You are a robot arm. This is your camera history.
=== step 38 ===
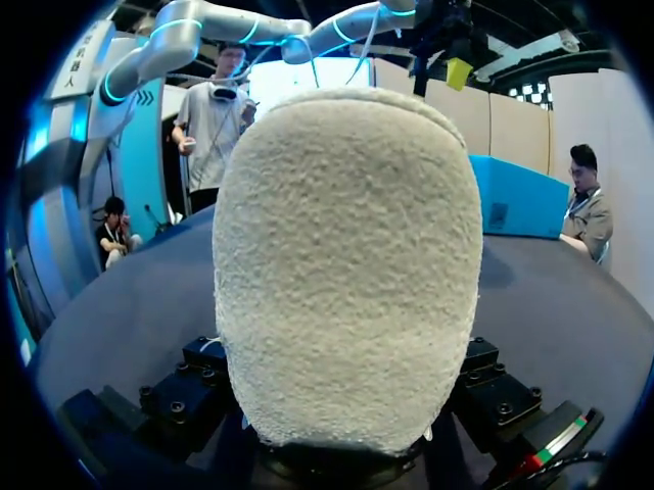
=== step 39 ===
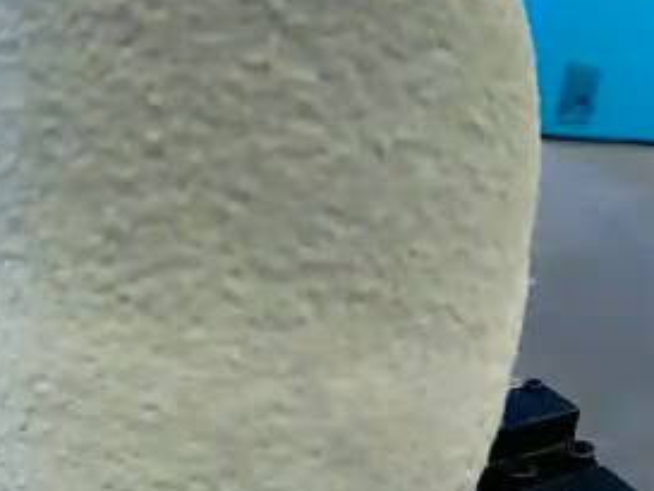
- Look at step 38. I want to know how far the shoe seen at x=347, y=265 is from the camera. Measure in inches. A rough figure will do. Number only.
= 2
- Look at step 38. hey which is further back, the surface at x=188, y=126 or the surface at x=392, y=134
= surface at x=188, y=126
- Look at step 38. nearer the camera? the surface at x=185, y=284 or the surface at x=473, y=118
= surface at x=185, y=284
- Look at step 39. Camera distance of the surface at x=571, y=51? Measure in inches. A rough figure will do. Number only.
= 13
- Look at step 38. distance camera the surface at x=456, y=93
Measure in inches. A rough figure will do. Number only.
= 64
